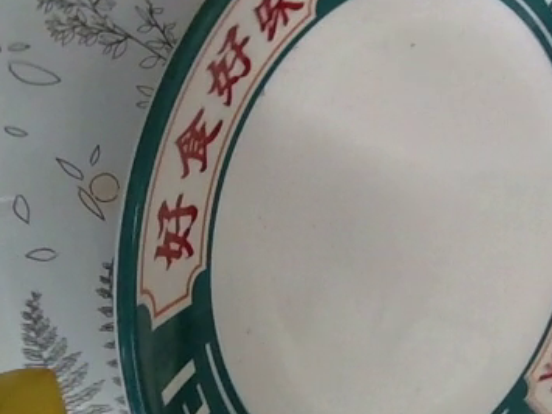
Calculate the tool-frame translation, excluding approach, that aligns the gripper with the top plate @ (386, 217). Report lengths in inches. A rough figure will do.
Go 1 in to the right and 1 in down.

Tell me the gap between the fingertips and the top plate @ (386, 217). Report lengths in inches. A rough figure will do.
About 4 in straight-line.

